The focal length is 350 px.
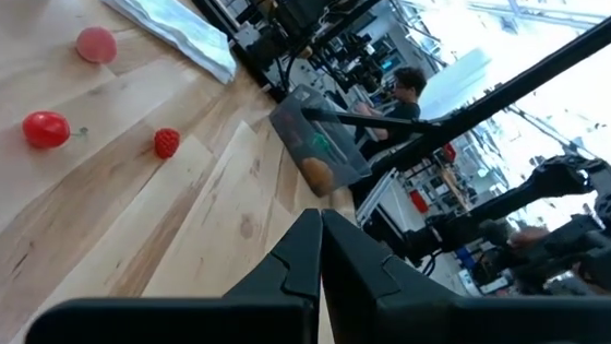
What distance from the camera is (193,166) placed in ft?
1.191

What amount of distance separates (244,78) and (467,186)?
15.453ft

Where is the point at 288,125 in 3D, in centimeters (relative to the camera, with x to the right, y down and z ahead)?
(-3.1, -8.4, 63.1)

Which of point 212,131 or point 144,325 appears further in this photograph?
point 212,131

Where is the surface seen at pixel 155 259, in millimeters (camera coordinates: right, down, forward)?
(-110, 64, 256)

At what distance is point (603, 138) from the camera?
3.891m

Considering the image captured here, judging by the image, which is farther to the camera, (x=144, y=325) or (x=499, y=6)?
(x=499, y=6)

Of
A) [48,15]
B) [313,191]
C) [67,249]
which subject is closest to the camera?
[67,249]

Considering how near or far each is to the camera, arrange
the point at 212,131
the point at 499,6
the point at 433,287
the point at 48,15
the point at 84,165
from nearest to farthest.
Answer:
the point at 433,287, the point at 84,165, the point at 48,15, the point at 212,131, the point at 499,6

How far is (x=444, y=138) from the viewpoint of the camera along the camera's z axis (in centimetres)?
75.7

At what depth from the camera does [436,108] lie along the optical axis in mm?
4478

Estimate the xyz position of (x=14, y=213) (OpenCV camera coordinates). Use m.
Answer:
(-0.163, 0.023, 0.191)

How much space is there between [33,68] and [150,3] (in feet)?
0.825

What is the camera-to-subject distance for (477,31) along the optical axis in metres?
4.314

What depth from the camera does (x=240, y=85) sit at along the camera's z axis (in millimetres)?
614

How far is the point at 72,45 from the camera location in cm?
30.7

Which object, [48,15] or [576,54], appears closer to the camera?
[48,15]

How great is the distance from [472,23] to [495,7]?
28.4 cm

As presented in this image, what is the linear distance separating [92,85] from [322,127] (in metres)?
0.460

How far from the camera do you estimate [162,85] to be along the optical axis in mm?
397

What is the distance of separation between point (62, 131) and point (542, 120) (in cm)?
524.9

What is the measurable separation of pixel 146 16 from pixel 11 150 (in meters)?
0.288

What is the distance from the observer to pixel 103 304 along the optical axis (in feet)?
0.111
